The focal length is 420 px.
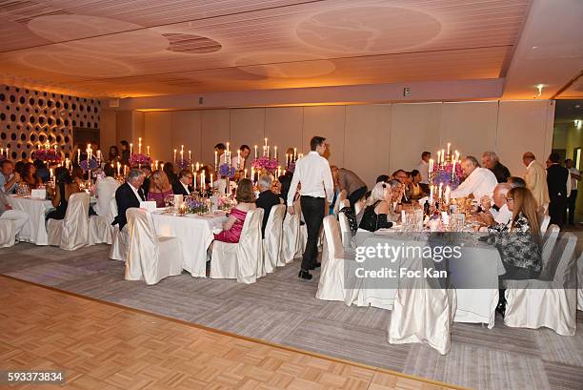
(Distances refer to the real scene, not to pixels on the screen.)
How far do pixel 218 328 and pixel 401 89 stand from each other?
288 inches

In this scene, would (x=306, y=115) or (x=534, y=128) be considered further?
(x=306, y=115)

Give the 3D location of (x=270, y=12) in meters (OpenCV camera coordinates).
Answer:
(-0.24, -2.05, 4.77)

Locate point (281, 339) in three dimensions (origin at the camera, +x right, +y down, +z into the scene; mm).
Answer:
(-85, 1225, 3570)

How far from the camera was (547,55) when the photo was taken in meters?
5.11

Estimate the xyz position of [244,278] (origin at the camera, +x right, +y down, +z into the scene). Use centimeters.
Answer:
(-56, 100, 505)

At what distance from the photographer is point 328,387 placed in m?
2.86

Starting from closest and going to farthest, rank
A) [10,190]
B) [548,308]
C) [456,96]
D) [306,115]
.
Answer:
[548,308] → [10,190] → [456,96] → [306,115]

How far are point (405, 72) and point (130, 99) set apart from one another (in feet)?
28.0

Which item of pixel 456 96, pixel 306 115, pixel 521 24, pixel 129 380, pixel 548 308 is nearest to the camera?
pixel 129 380

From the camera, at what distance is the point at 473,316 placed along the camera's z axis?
3996mm

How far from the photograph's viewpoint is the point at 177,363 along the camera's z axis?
10.3ft

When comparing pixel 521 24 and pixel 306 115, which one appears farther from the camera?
pixel 306 115

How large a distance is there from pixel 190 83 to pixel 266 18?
543cm

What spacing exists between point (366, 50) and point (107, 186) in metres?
4.56

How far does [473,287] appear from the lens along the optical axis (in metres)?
3.97

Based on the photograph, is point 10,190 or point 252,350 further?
point 10,190

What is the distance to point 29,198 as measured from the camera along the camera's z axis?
6941mm

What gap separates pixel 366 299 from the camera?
14.5 ft

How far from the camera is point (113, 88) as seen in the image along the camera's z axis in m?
11.2

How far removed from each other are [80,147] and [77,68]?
4.79m

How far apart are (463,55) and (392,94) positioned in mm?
2894

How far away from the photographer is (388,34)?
18.1 feet
